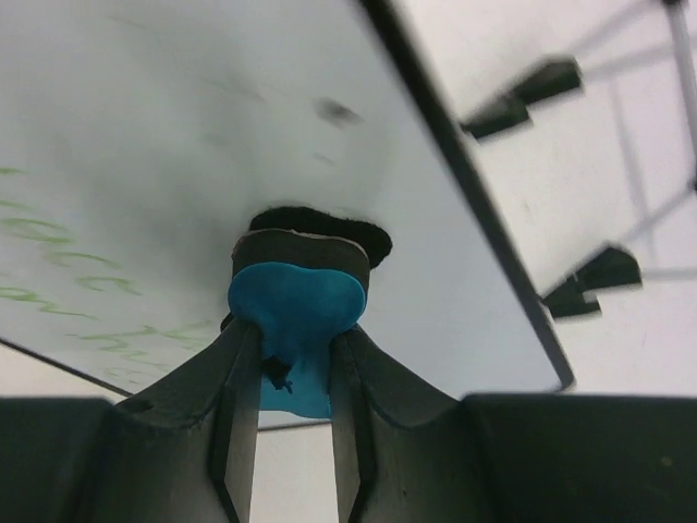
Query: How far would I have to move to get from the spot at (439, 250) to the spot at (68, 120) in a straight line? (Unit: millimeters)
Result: 100 mm
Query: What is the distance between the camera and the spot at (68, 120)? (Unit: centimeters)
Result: 9.8 cm
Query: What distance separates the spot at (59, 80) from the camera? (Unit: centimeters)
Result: 9.0 cm
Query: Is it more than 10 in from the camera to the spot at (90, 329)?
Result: nope
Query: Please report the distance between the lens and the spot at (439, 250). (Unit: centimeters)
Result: 13.9 cm
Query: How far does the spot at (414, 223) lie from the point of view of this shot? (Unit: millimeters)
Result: 129 mm
